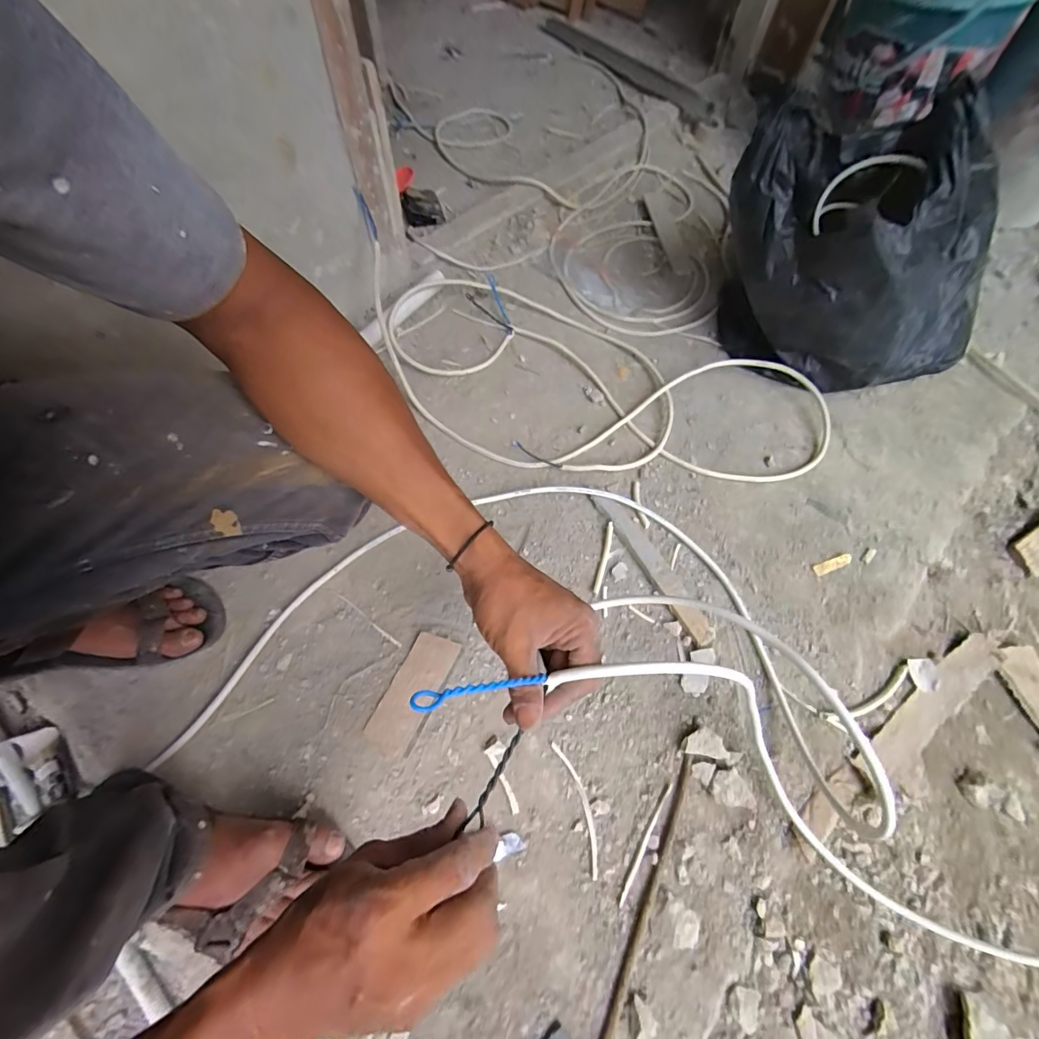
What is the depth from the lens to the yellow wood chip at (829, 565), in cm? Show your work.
Opposite edges: (813, 572), (852, 557)
Actual span parallel to the image plane ≈ 5.9 cm
Span in pixels = √((852 - 813)² + (572 - 557)²) = 42 px
Focal length ≈ 460 px
Depth = focal length × actual span / span in pixels = 460 × 5.9 / 42 = 64.6 cm
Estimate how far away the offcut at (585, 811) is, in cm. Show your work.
Opposite edges: (555, 742), (597, 880)
Actual span parallel to the image plane ≈ 16.0 cm
Span in pixels = √((597 - 555)² + (880 - 742)²) = 144 px
Depth = focal length × actual span / span in pixels = 460 × 16.0 / 144 = 51.1 cm
